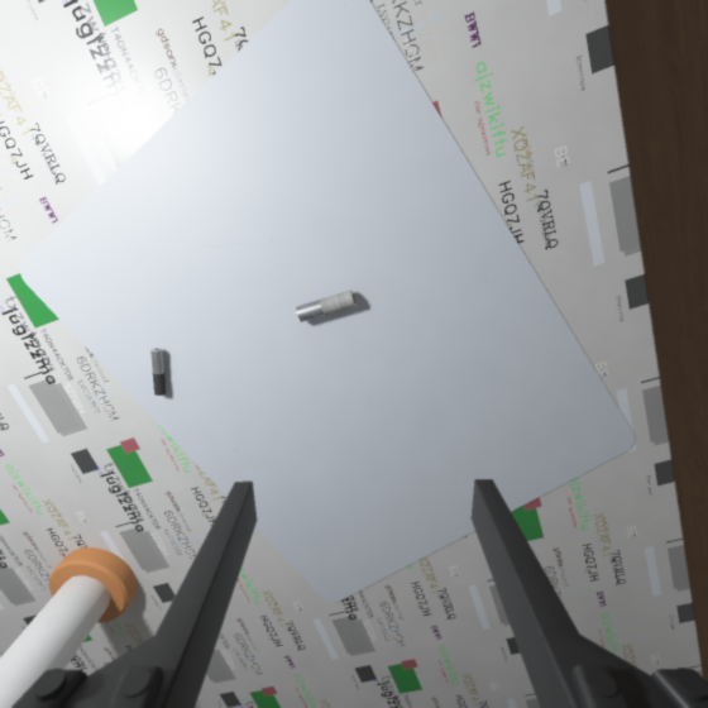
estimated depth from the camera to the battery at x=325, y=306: 35 centimeters.
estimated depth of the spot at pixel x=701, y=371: 100 centimeters.
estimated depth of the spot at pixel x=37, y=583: 49 centimeters.
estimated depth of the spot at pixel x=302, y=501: 43 centimeters.
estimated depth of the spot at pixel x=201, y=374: 39 centimeters.
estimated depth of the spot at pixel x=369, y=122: 32 centimeters.
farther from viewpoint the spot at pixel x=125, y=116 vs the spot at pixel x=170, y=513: The spot at pixel x=170, y=513.
